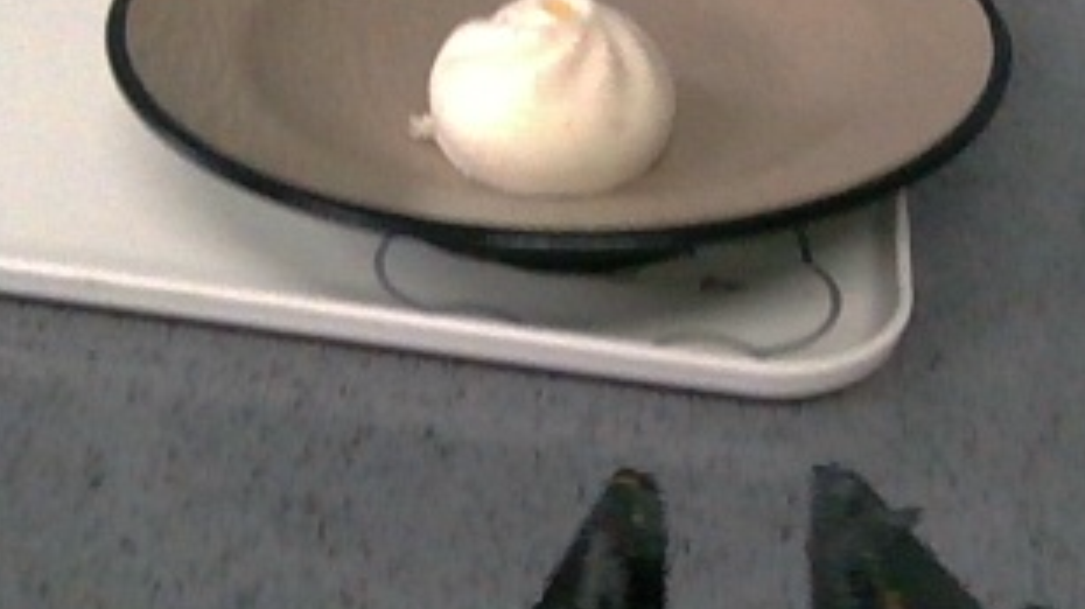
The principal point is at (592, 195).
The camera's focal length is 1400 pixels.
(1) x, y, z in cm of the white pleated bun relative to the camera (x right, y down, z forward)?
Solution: [-1.0, -2.4, 32.6]
